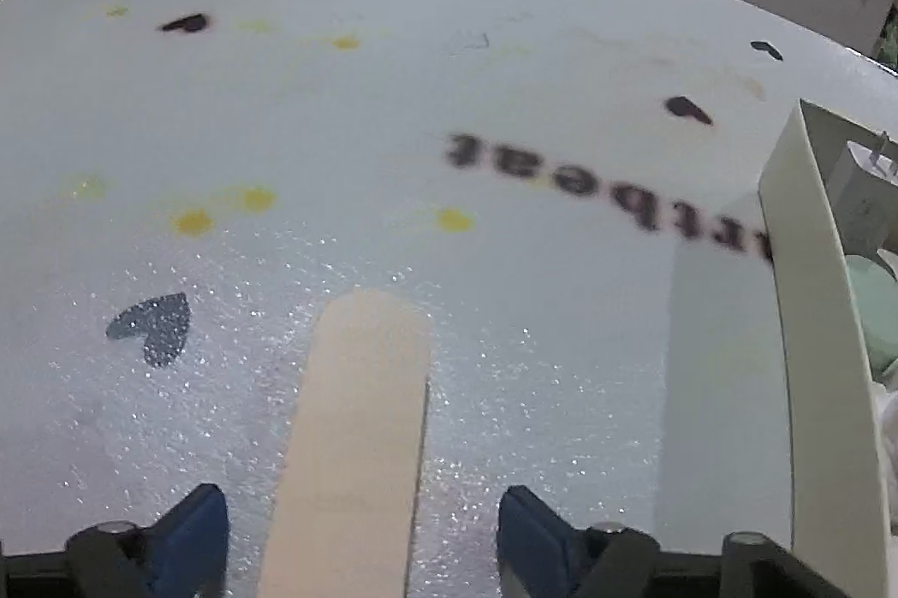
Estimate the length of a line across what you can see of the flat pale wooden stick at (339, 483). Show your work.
Real size: about 3.4 cm
Opposite edges: (280, 476), (417, 493)
Size in the image = sqrt((417 - 280)^2 + (493 - 476)^2) = 138 px
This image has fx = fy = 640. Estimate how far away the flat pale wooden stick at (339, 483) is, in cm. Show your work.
Depth = focal length * real size / size in the image = 640 * 3.4 / 138 = 15.8 cm
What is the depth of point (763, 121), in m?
0.30
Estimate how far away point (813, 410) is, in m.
0.16
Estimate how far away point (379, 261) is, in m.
0.22
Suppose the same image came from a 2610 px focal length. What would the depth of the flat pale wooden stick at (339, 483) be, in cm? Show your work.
Depth = focal length * real size / size in the image = 2610 * 3.4 / 138 = 64.3 cm
